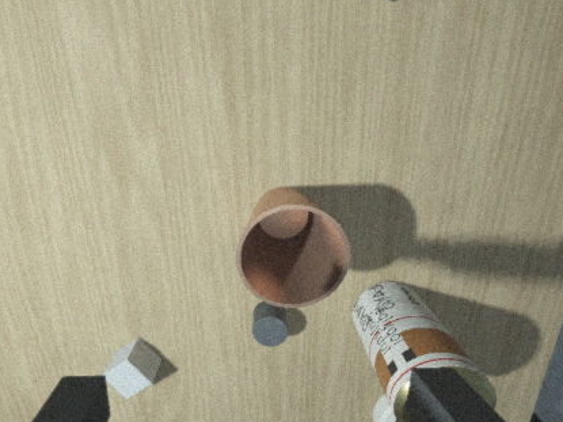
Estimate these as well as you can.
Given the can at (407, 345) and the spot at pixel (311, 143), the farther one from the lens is the spot at pixel (311, 143).
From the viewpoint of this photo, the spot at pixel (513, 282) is 0.35 metres away.
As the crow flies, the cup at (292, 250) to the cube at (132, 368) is 0.20 metres.
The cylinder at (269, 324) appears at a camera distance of 0.31 metres.
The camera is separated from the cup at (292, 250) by 0.30 metres.
